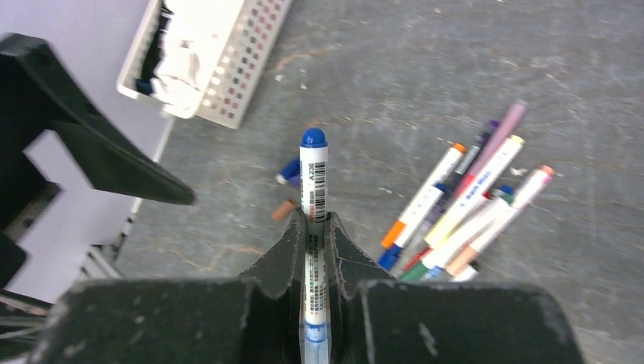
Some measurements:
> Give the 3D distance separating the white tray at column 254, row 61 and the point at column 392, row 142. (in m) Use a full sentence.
The point at column 392, row 142 lies at a distance from the white tray at column 254, row 61 of about 0.230 m.
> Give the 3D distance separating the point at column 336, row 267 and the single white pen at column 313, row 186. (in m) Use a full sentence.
The single white pen at column 313, row 186 lies at a distance from the point at column 336, row 267 of about 0.050 m.
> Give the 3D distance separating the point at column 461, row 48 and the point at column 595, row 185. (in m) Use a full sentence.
The point at column 595, row 185 lies at a distance from the point at column 461, row 48 of about 0.177 m.
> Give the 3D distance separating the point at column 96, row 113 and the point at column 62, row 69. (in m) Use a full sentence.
The point at column 62, row 69 lies at a distance from the point at column 96, row 113 of about 0.027 m.
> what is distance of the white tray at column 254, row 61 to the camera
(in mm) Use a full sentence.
The white tray at column 254, row 61 is at a depth of 450 mm.
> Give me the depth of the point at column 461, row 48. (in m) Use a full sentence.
The point at column 461, row 48 sits 0.337 m from the camera.
